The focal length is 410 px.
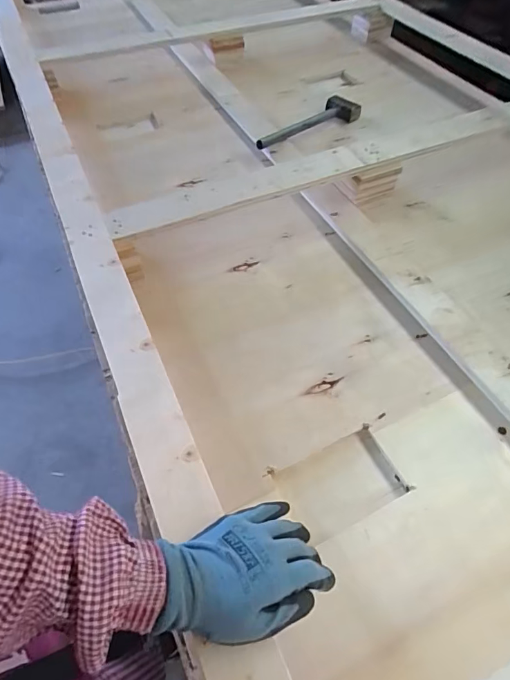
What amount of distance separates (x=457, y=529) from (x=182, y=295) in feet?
1.604

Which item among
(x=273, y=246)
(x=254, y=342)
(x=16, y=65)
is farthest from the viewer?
(x=16, y=65)

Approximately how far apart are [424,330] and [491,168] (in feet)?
1.652

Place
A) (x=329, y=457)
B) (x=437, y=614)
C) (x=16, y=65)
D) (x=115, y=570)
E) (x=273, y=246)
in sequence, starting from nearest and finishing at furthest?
(x=115, y=570) → (x=437, y=614) → (x=329, y=457) → (x=273, y=246) → (x=16, y=65)

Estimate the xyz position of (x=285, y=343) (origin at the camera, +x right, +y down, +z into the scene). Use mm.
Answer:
(45, 5, 605)

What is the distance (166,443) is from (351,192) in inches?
22.37

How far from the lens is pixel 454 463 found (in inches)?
19.74

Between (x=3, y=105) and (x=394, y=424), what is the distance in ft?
7.935

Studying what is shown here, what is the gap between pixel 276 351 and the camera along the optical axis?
0.596 metres

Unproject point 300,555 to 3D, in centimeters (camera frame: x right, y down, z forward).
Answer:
(4.1, 19.2, 36.5)

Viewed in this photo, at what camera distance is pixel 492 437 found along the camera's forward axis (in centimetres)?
52.3

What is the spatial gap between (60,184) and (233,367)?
444 millimetres

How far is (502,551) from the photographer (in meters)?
0.443

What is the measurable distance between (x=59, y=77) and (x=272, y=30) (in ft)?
2.089

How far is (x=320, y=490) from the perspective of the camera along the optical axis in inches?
19.49

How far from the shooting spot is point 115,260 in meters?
0.585

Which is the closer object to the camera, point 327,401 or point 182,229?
point 327,401

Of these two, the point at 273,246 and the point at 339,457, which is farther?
the point at 273,246

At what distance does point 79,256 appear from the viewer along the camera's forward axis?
0.598 m

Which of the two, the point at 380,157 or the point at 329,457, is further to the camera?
the point at 380,157

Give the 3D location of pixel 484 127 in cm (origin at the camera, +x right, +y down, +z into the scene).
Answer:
(45.5, -42.0, 80.9)

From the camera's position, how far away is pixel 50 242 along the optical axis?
1734 mm

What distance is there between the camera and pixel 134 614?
291 millimetres
